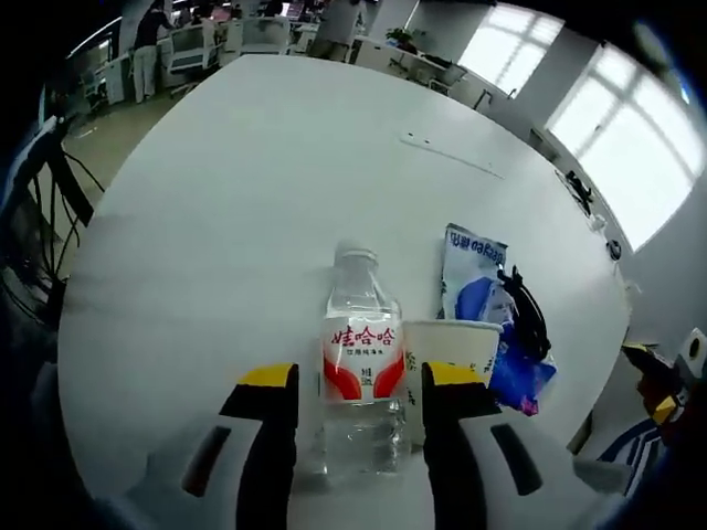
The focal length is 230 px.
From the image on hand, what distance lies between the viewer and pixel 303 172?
0.26 metres

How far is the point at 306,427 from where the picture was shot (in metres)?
0.14

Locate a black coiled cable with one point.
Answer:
(528, 316)

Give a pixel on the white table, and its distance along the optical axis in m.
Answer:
[253,199], 0.219 m

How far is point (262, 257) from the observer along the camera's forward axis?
0.627 ft

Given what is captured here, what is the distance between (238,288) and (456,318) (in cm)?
19.7

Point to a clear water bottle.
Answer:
(362, 371)

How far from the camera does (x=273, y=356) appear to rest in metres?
0.15

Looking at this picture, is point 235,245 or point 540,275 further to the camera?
point 540,275

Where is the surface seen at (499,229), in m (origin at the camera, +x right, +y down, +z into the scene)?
(0.226, -0.056, 0.331)

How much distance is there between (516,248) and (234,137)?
0.46 meters

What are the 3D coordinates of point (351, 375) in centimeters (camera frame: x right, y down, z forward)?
(-0.5, 5.9, 11.3)

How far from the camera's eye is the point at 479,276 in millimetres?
242

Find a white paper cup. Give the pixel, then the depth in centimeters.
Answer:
(451, 353), 12.4 centimeters

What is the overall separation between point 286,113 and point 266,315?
33.7cm

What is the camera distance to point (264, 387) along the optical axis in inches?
3.23

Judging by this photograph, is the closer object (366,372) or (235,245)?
(366,372)

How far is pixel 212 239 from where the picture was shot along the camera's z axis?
7.23 inches

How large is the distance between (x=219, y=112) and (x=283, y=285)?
1.138ft

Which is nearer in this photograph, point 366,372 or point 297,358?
point 366,372

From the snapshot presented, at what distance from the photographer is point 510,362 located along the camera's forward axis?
7.32 inches
